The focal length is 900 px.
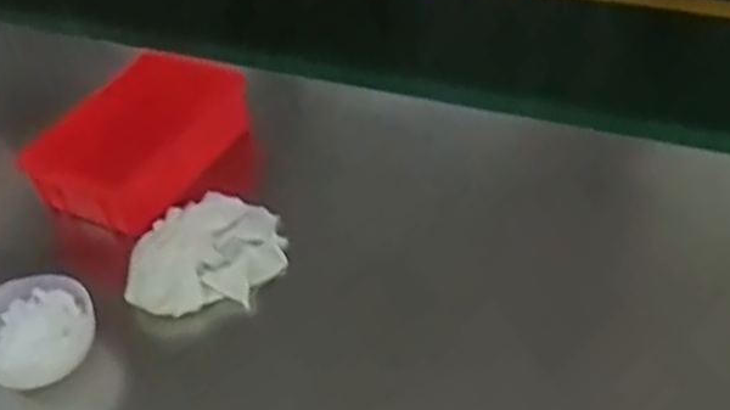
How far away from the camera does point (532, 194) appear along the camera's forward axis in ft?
3.487

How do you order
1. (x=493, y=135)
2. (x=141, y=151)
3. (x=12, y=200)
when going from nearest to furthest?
(x=12, y=200) → (x=141, y=151) → (x=493, y=135)

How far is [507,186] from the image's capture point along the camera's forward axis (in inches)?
41.54

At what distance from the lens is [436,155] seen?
1022mm

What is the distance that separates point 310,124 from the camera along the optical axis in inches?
36.80

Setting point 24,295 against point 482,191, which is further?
point 482,191

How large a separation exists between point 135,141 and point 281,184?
152 mm

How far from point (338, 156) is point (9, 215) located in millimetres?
319

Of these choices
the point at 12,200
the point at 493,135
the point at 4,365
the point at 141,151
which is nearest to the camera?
the point at 4,365

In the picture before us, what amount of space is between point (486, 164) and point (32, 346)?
0.547m

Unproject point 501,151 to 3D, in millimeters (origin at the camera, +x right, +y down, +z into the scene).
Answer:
(159, -62, 1042)

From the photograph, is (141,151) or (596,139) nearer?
(141,151)

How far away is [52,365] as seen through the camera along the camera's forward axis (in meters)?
0.697

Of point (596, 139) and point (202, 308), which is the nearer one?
point (202, 308)

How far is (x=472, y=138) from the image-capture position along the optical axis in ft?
3.397

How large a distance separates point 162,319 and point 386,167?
1.018 ft

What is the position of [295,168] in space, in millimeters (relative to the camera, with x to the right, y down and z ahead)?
(-71, -37, 920)

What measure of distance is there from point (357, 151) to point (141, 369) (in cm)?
30.1

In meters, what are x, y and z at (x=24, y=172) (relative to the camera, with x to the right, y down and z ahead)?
(-0.310, -0.030, 0.835)

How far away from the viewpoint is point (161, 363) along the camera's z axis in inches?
35.02

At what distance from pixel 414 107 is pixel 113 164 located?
0.325 meters

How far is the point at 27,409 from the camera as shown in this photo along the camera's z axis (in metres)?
0.864

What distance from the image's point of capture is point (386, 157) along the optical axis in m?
0.942
